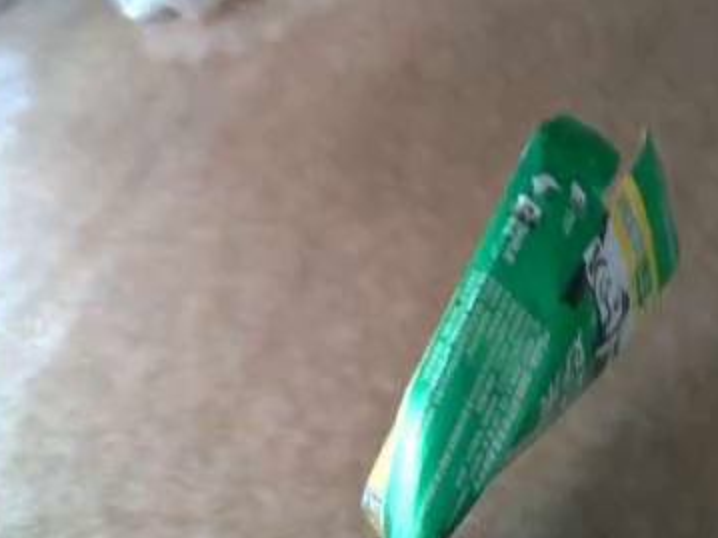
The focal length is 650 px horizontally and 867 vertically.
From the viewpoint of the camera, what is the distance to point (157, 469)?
308 mm

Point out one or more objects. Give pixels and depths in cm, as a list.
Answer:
- flattened green packet (529, 367): 16.7 cm

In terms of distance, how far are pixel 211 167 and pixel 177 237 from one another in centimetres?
5.3

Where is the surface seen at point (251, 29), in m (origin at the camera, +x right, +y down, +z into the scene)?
(-0.093, -0.152, 0.576)

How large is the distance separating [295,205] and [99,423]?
5.65 inches

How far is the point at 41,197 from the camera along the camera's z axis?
55.2cm

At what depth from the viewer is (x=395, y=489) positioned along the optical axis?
0.167m

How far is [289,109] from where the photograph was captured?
46.7cm

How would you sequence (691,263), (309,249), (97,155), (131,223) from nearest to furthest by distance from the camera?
(691,263), (309,249), (131,223), (97,155)

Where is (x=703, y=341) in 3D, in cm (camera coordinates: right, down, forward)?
(12.6, 2.0, 23.6)

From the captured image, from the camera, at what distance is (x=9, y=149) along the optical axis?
2.121 ft

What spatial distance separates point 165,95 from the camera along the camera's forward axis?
57.0 centimetres

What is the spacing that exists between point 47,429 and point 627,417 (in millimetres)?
302

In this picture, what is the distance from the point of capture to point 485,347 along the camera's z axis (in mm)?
168

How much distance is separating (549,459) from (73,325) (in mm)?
311

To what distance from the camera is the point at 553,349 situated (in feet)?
0.551

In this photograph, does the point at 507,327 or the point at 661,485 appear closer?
the point at 507,327

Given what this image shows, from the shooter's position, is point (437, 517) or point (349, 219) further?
point (349, 219)
